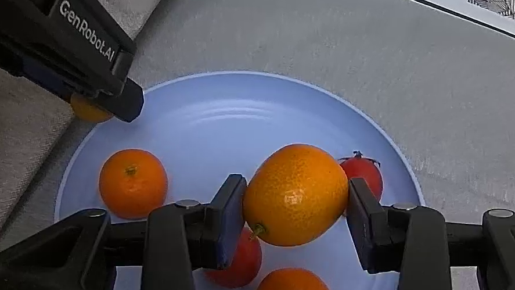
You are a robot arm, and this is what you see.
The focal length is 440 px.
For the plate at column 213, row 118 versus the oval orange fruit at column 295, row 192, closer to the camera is the oval orange fruit.
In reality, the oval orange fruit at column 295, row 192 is 3.3 centimetres wide.
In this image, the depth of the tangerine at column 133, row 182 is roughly 20.4 centimetres.
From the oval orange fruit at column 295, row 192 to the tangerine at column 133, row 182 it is 11.9 centimetres.
